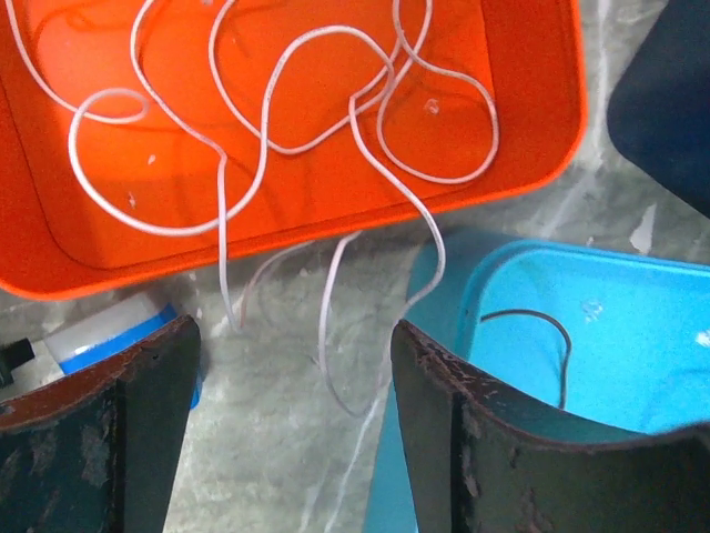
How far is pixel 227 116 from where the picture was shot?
0.592 ft

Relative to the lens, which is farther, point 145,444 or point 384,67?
point 384,67

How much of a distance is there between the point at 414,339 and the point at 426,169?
0.314 feet

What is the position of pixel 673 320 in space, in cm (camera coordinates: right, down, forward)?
(14.9, 2.5, 23.6)

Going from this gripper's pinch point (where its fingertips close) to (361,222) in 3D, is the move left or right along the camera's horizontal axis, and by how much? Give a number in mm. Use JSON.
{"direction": "right", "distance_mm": 21}

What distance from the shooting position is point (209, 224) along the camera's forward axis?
0.584 ft

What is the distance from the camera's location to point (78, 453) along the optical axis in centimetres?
6.9

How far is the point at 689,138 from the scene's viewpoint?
0.182 meters

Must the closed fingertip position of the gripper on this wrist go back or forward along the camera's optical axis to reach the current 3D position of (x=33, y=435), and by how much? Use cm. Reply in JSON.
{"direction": "back", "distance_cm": 9.0}

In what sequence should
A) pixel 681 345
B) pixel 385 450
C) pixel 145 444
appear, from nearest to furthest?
1. pixel 145 444
2. pixel 385 450
3. pixel 681 345

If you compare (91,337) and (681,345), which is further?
(681,345)

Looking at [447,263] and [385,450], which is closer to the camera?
[447,263]

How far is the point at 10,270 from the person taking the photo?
0.426 ft

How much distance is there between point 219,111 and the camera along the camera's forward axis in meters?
0.180

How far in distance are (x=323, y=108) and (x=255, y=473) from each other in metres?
0.159

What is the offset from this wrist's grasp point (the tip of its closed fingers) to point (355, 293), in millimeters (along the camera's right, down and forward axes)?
(19, -7, 57)

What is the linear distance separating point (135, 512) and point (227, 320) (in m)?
0.107

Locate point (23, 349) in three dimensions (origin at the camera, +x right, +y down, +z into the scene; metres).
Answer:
(-0.125, 0.031, 0.170)

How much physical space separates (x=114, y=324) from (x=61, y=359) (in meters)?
0.024

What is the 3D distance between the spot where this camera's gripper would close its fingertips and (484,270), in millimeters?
63

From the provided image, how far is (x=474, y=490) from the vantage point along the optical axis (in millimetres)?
76

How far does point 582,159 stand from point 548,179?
0.266 feet

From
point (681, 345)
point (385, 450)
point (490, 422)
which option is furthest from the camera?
point (681, 345)

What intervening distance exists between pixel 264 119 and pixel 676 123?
151 mm

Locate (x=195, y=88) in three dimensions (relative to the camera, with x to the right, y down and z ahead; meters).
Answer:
(-0.060, -0.067, 0.176)

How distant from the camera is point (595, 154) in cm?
21.7

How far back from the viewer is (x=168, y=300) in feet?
0.598
